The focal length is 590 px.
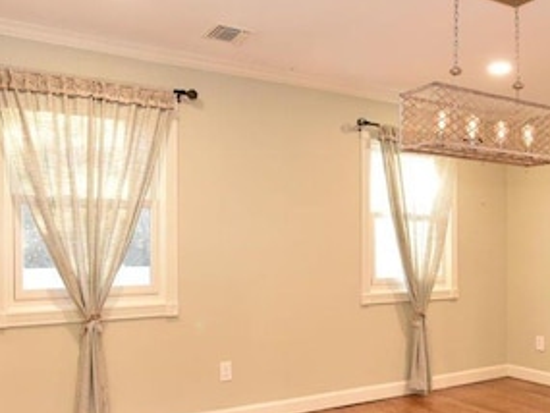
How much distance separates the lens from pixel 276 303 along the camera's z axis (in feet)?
14.7

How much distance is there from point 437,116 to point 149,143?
6.37 feet

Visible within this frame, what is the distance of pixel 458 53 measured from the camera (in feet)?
13.3

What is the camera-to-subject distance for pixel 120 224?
389 centimetres

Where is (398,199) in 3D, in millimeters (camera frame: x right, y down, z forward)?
(1067, -48, 4994)

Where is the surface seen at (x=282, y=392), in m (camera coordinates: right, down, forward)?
(0.07, 1.44, 4.46)

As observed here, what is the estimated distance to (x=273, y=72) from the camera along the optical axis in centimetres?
451

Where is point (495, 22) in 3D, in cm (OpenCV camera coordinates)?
(131, -108, 349)

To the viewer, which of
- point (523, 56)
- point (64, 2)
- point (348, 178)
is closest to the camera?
point (64, 2)

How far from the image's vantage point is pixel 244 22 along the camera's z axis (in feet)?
11.9

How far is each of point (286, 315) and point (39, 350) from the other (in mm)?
1738

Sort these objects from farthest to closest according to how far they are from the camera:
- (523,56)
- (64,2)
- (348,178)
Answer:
(348,178)
(523,56)
(64,2)

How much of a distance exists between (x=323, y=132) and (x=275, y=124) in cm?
44

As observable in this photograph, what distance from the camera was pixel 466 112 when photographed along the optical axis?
3078 mm

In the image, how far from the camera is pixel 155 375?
157 inches

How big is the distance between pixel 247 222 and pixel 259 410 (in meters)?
1.40

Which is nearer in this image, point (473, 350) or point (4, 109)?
point (4, 109)

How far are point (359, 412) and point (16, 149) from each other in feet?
10.0

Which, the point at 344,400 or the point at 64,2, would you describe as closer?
the point at 64,2

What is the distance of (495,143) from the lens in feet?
10.4

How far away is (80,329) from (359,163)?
2.53 meters

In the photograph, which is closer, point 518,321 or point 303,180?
point 303,180

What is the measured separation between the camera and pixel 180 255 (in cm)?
415
